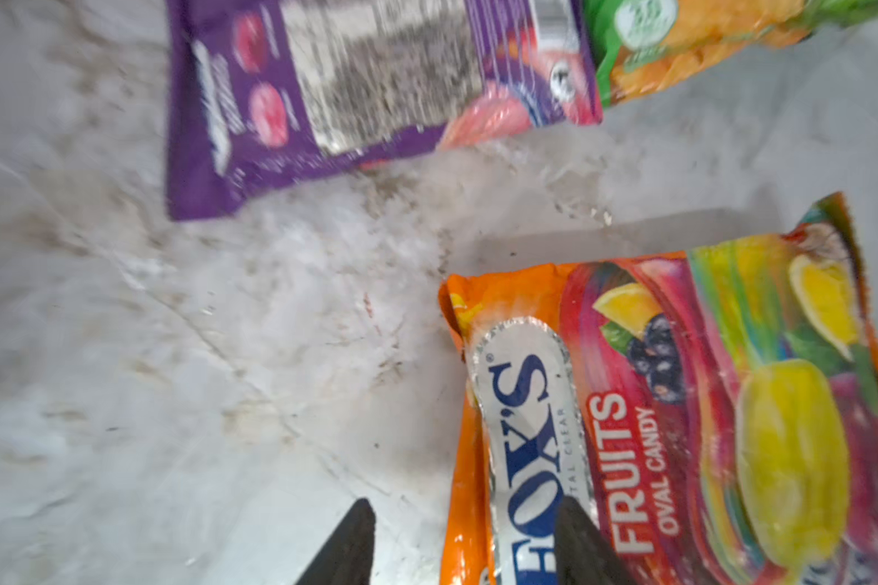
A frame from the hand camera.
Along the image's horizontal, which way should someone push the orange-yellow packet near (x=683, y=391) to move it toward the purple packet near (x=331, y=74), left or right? left
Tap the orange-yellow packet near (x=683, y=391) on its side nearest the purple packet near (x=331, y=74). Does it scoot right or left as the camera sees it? right
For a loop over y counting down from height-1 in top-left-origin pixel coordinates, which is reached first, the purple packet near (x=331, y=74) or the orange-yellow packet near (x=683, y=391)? the orange-yellow packet
